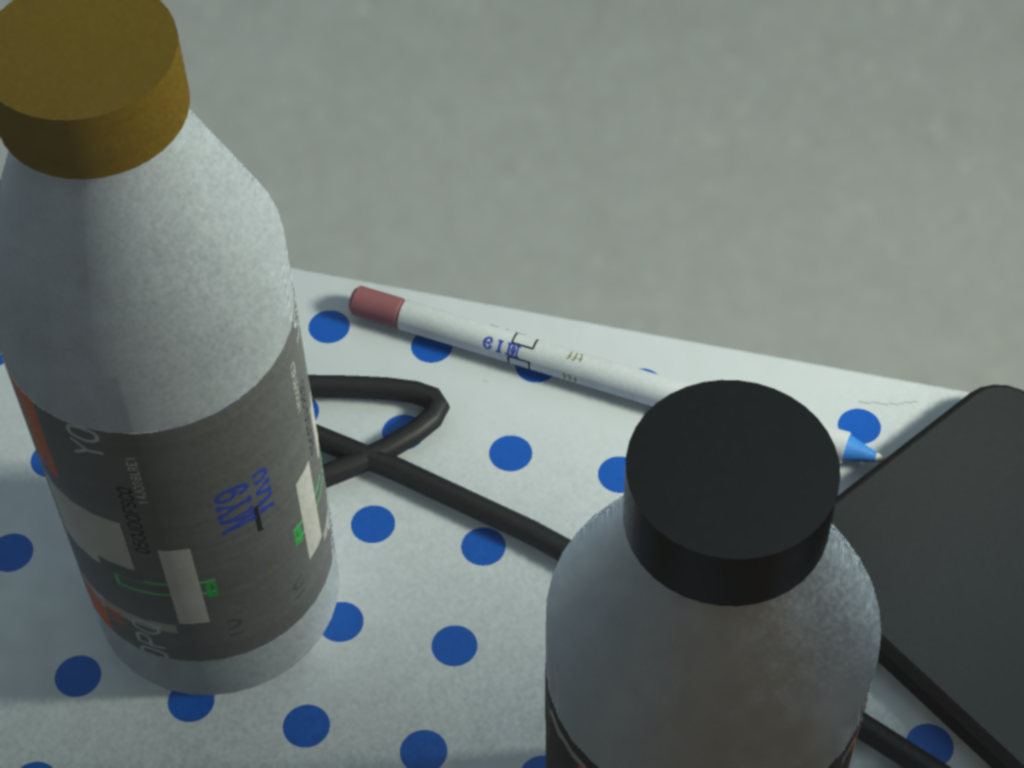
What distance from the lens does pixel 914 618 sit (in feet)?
1.39

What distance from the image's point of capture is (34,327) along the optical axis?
33.2cm

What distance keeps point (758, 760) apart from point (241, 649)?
0.14 metres

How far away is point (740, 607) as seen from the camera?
29.3 centimetres

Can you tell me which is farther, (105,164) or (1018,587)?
(1018,587)

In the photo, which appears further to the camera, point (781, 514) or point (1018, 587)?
point (1018, 587)

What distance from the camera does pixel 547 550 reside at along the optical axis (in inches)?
17.30

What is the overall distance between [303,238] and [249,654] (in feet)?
3.66

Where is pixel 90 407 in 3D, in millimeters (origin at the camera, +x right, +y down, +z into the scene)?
(-70, 4, 341)

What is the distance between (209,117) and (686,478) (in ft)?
4.41

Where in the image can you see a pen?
(544, 356)

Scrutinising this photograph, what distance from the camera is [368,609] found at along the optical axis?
43.6 cm

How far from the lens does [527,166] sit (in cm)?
155.2

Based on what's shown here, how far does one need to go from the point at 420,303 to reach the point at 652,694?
0.19 m

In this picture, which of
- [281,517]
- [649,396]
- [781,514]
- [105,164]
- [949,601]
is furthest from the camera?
[649,396]

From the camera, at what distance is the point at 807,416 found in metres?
0.29

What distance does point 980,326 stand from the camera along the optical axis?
4.783 ft

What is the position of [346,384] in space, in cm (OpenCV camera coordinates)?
(-3.7, 0.0, 46.4)
